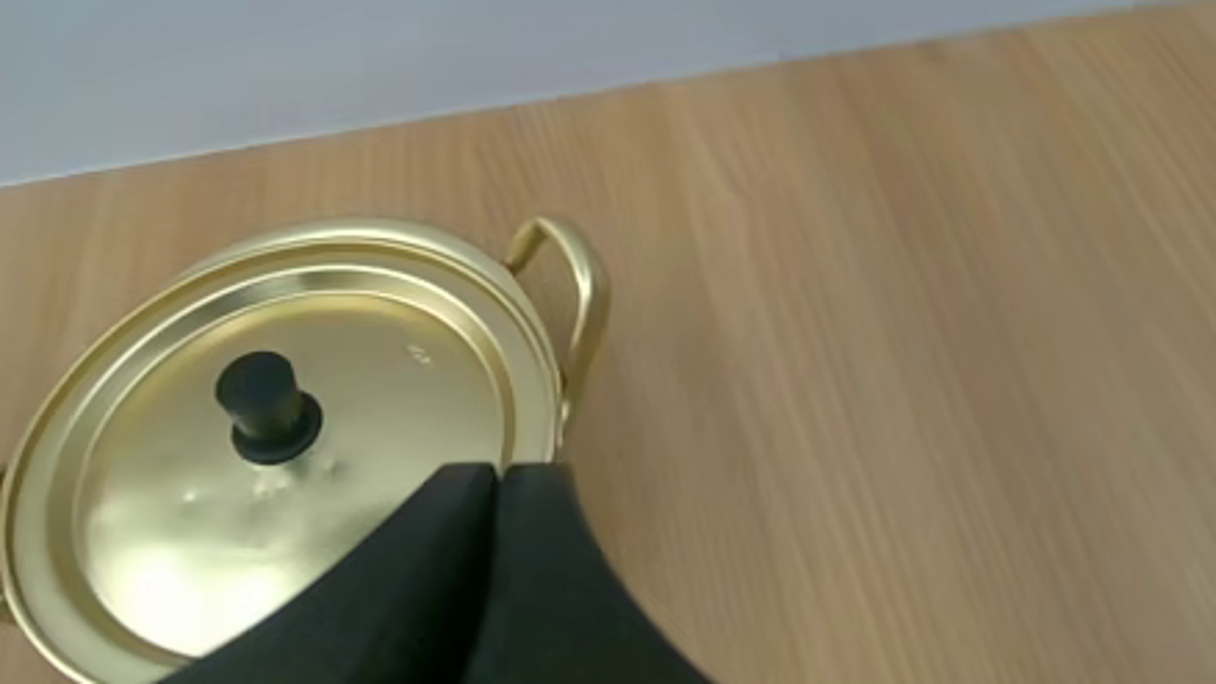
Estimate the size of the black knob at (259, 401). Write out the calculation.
Actual size ≈ 3.3 cm
Edge pixels: (233, 364), (296, 452)
Size in pixels = √((296 - 233)² + (452 - 364)²) = 108 px
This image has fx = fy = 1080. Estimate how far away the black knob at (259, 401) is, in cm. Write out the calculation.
Distance from the camera = focal length × actual size / size in pixels = 1080 × 3.3 / 108 = 33.0 cm
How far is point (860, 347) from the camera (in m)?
0.423
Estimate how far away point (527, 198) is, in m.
0.487
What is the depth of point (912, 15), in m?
0.521
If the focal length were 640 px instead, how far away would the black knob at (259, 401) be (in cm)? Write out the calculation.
Distance from the camera = focal length × actual size / size in pixels = 640 × 3.3 / 108 = 19.6 cm
